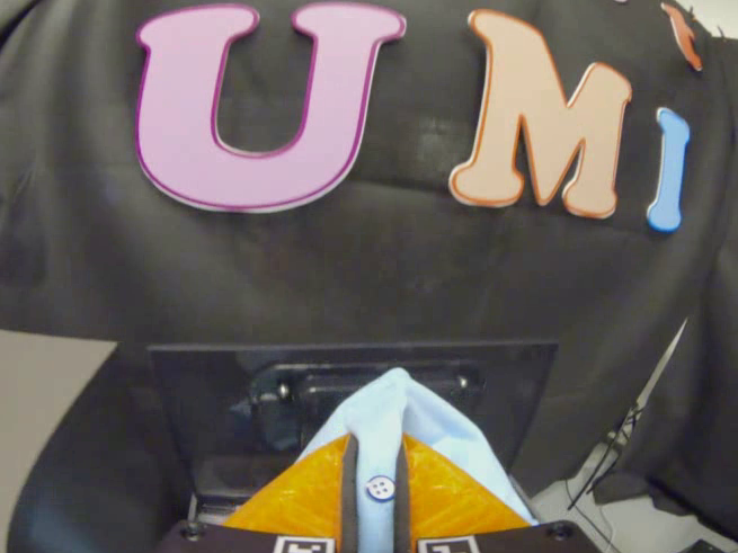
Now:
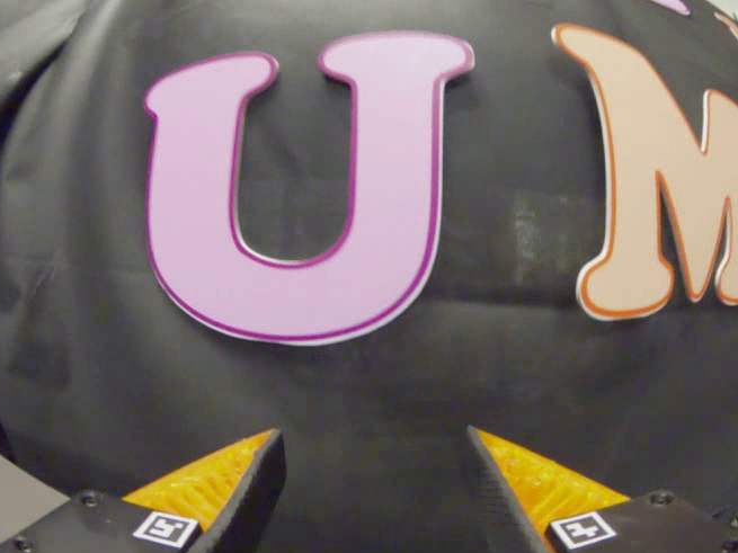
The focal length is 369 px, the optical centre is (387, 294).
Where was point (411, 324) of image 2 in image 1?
[338, 199]
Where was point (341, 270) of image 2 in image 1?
[291, 159]
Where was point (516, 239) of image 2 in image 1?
[416, 147]
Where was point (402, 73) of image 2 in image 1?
[352, 35]
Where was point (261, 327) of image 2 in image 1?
[227, 199]
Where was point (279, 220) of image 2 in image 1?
[249, 127]
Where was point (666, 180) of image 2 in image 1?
[527, 120]
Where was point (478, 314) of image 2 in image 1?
[382, 196]
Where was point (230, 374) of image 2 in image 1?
[200, 242]
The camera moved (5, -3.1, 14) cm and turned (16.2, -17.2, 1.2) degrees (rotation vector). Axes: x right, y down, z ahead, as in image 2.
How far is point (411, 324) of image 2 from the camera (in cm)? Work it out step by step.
In image 1: (338, 199)
Lens distortion: too large to triangulate
Depth ≈ 29.6 cm
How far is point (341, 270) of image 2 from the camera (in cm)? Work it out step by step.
In image 1: (291, 159)
Lens distortion: too large to triangulate
Depth ≈ 29.1 cm
